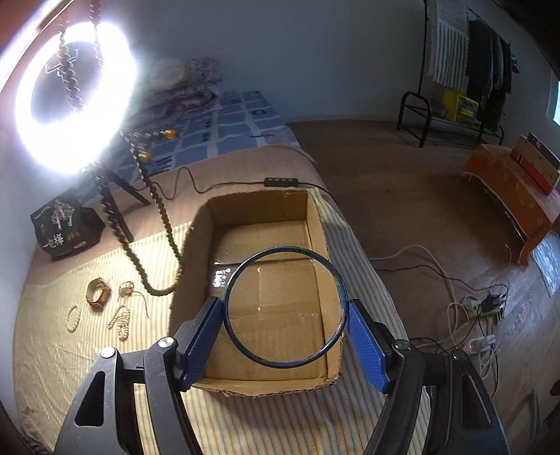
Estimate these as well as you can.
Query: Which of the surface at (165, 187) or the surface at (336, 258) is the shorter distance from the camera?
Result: the surface at (336, 258)
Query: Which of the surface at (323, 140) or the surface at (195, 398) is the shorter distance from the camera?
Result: the surface at (195, 398)
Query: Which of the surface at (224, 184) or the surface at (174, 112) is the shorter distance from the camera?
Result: the surface at (224, 184)
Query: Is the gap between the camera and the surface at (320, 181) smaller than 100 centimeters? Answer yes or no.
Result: yes
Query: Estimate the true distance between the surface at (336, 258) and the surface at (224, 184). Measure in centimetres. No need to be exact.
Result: approx. 29 centimeters
